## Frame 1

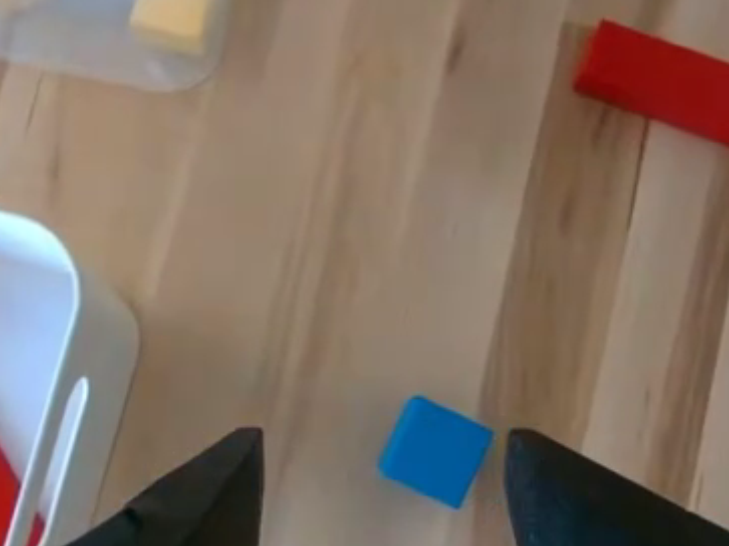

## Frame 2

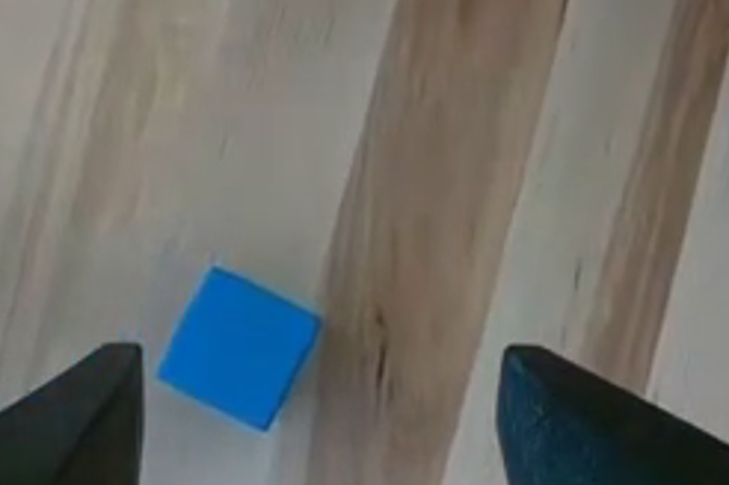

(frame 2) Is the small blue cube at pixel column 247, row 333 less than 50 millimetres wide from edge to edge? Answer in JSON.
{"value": true}

